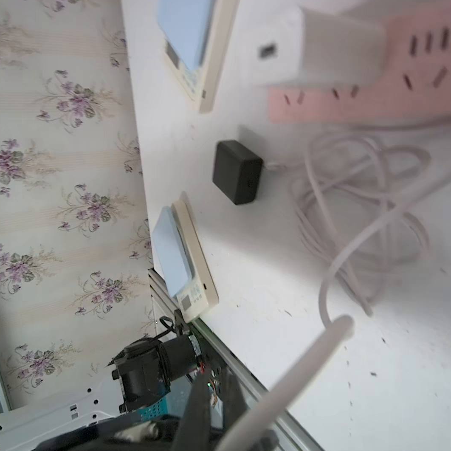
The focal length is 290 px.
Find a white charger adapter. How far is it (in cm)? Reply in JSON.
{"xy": [312, 47], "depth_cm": 11.9}
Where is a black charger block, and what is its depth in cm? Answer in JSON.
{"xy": [238, 166], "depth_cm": 27.6}
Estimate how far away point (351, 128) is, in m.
0.197
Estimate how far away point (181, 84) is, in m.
0.370
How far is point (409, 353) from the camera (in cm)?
19.0
